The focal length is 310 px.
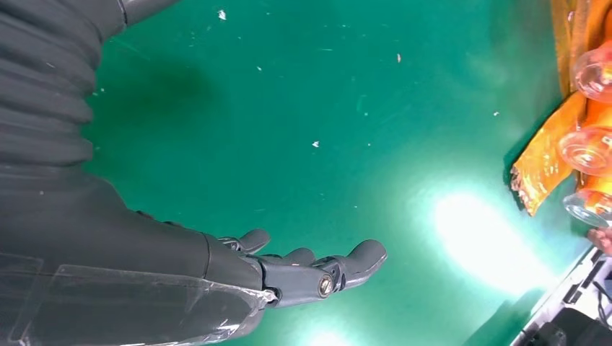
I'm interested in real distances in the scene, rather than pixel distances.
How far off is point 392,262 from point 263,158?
0.611 ft

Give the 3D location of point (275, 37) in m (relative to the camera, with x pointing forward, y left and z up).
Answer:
(0.177, 0.017, 0.080)

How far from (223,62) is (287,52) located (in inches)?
1.53

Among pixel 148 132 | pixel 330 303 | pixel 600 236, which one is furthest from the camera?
pixel 600 236

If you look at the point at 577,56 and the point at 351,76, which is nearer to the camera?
the point at 351,76

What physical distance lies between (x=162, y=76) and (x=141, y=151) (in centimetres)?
4.2

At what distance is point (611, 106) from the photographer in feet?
1.063

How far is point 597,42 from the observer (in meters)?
0.321

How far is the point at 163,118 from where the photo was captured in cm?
16.5

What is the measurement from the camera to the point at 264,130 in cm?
19.5

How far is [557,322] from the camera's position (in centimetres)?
67.6

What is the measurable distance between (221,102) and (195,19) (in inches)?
1.71

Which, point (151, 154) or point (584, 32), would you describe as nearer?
point (151, 154)

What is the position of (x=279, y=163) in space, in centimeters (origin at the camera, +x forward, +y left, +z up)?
(20.9, 1.7, 0.9)

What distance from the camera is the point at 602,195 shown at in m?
0.396

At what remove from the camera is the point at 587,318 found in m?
0.681

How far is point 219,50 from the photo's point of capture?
0.165m

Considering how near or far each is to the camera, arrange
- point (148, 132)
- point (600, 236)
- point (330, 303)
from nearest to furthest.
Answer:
1. point (148, 132)
2. point (330, 303)
3. point (600, 236)

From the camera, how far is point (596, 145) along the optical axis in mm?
319

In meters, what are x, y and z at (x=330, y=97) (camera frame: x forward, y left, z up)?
(0.208, -0.017, 0.053)

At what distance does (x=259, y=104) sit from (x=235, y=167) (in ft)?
0.138

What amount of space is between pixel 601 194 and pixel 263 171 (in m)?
0.452

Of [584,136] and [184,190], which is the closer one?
[184,190]
